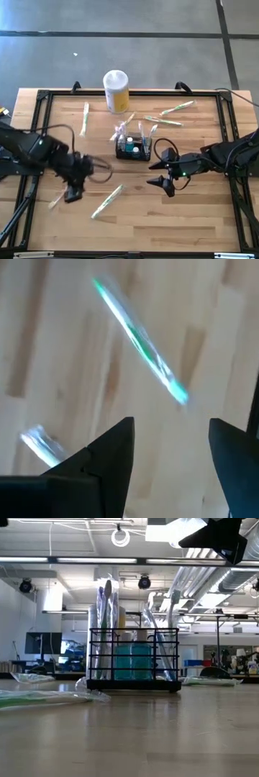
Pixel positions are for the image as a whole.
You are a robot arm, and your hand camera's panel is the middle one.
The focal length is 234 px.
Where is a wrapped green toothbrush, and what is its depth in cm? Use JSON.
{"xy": [142, 340], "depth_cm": 29.6}
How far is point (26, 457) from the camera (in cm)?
27.3
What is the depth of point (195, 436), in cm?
33.7
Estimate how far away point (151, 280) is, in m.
0.297
